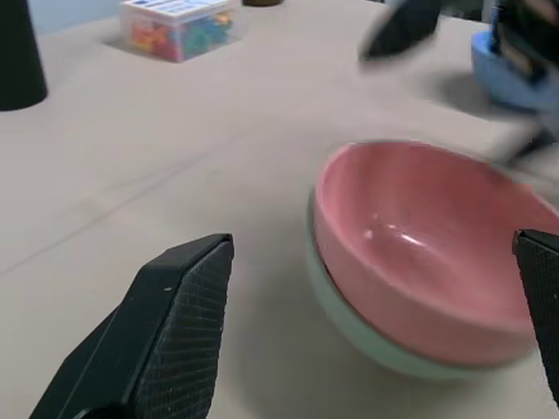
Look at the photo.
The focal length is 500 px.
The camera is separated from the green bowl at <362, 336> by 20.5 centimetres.
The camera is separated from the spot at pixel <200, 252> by 8.9 centimetres.
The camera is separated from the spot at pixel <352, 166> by 26.3 centimetres.
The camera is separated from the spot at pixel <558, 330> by 8.1 centimetres.
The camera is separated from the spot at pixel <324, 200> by 22.0 centimetres.
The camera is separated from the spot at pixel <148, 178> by 40.0 centimetres.
